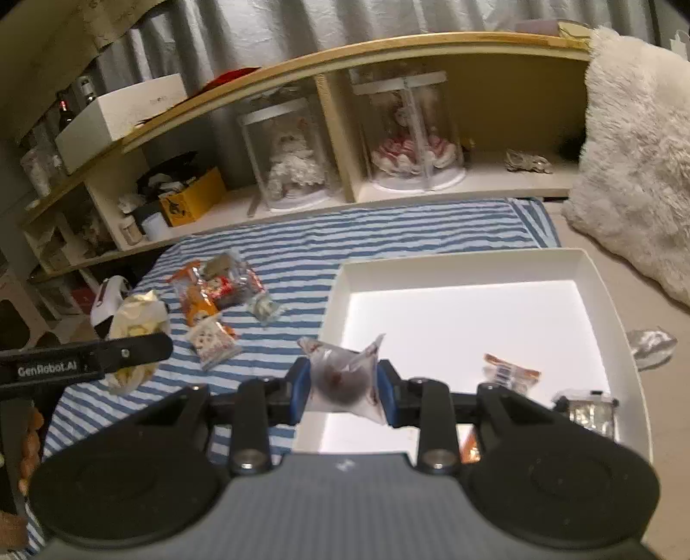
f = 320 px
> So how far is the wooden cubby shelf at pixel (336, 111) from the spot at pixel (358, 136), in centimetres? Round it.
about 12 centimetres
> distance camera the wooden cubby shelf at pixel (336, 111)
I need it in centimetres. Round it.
about 49 centimetres
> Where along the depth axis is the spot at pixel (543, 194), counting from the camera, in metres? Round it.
about 0.50 metres
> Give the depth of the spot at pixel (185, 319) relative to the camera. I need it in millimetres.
about 463 millimetres
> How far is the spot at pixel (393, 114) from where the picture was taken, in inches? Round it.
about 22 inches
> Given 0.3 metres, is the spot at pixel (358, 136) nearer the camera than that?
no
